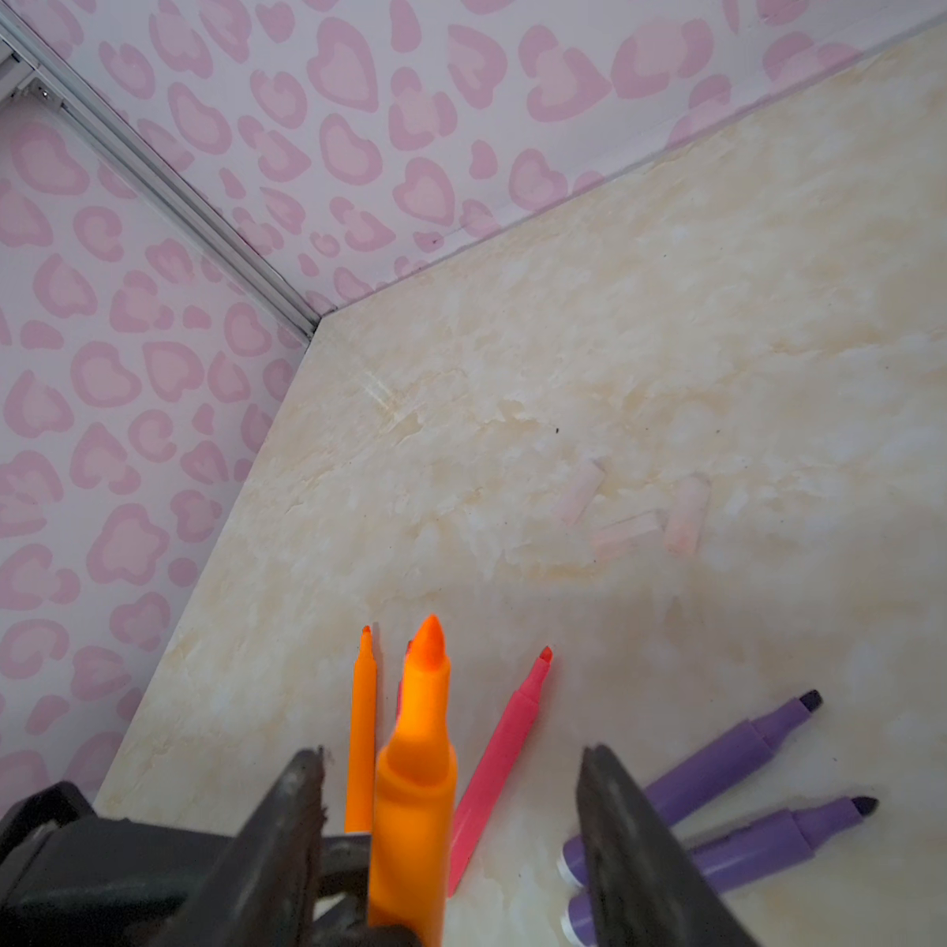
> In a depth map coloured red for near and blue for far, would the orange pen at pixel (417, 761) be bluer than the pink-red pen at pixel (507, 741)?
no
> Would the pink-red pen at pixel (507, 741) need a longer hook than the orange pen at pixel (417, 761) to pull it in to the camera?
yes
